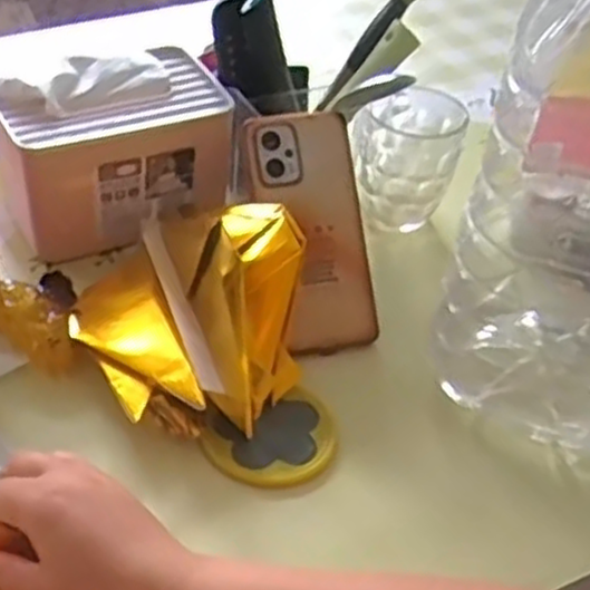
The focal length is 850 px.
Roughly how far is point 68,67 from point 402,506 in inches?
16.06

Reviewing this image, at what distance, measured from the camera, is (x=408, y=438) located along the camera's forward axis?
0.539 m

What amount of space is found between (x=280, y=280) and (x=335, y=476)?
0.438 ft

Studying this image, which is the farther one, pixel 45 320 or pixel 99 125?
pixel 99 125

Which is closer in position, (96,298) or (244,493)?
(244,493)

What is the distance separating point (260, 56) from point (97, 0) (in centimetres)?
84.6

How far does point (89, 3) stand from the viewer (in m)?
1.389

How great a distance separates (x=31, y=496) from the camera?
0.395 m

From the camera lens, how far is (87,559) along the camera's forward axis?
38.1 centimetres

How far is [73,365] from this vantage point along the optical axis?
0.549m

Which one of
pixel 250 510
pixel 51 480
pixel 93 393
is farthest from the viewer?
pixel 93 393

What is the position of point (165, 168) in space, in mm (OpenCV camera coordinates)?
(-97, -93, 636)

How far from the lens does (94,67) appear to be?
2.136 ft

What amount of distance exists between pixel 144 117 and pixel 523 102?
0.299 metres

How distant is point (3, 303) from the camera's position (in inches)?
21.89

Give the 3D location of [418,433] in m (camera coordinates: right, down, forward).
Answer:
(0.078, 0.088, 0.541)

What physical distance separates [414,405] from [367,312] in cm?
7.4

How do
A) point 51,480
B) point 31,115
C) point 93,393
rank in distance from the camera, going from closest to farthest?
point 51,480 < point 93,393 < point 31,115

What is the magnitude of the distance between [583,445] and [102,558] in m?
0.317

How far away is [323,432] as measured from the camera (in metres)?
0.531

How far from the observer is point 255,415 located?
0.528m

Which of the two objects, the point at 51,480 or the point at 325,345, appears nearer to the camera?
the point at 51,480

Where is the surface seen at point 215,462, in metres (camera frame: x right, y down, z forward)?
(-0.048, 0.102, 0.506)
